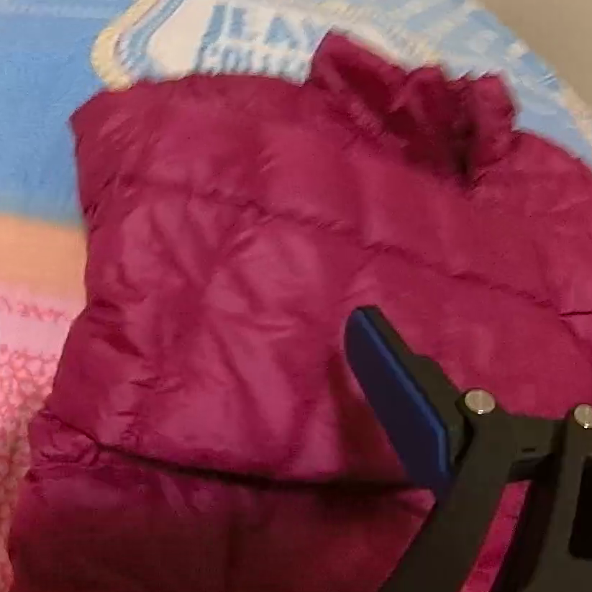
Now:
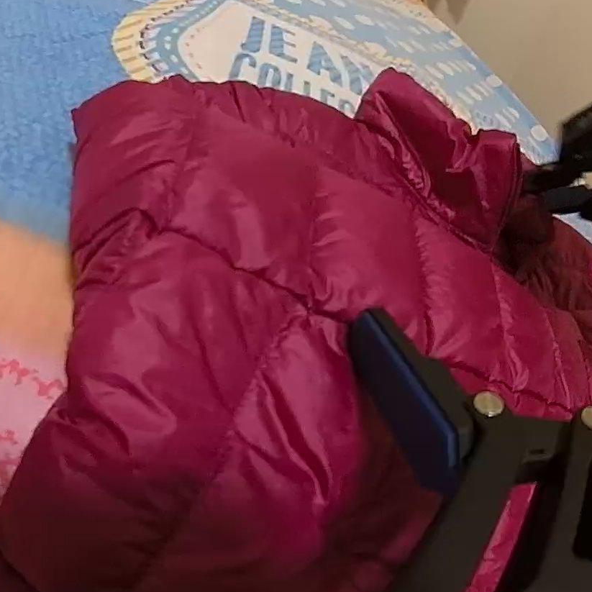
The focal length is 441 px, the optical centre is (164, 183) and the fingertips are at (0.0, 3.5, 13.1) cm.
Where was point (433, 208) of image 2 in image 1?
[383, 143]
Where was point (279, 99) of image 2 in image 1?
[230, 83]
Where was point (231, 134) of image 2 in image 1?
[189, 123]
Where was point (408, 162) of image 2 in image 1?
[356, 110]
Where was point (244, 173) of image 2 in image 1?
[203, 155]
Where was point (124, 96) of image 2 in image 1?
[101, 108]
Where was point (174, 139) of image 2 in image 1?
[143, 136]
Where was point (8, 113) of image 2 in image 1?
[19, 137]
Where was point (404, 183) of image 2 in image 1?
[353, 128]
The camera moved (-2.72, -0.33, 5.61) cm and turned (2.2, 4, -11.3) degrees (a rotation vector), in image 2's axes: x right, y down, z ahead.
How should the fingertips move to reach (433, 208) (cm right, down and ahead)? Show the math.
Match in image 1: (383, 143)
Lens distortion: too large to triangulate
Depth ≈ 21.4 cm
Right of the camera ≈ 15.1 cm
Down from the camera ≈ 1.4 cm
From the fingertips = (right, down, depth) - fingertips = (15.1, 1.4, 21.4) - (0.0, 3.5, 13.1) = (15.1, -2.1, 8.3) cm
Between the fingers? no
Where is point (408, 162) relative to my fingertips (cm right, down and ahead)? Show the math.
Match in image 1: (356, 110)
Lens distortion: too large to triangulate
Depth ≈ 22.9 cm
Right of the camera ≈ 14.3 cm
Down from the camera ≈ -1.2 cm
From the fingertips = (right, down, depth) - fingertips = (14.3, -1.2, 22.9) - (0.0, 3.5, 13.1) = (14.3, -4.7, 9.8) cm
Between the fingers? no
